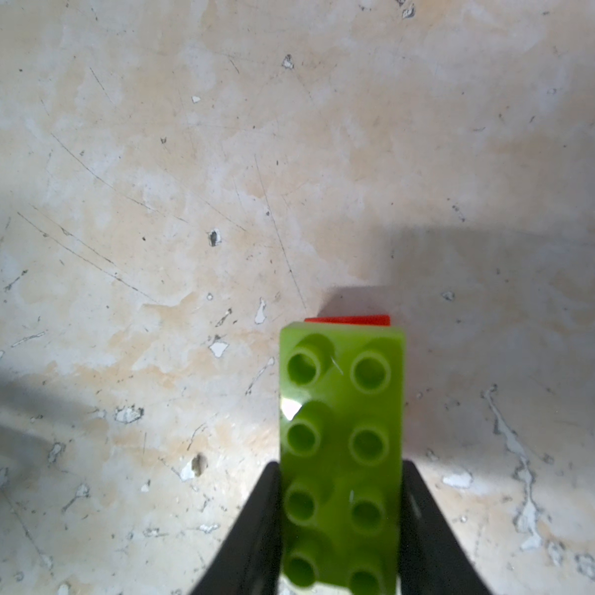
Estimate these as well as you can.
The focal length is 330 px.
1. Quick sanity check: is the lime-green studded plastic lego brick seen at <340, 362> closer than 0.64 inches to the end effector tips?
No
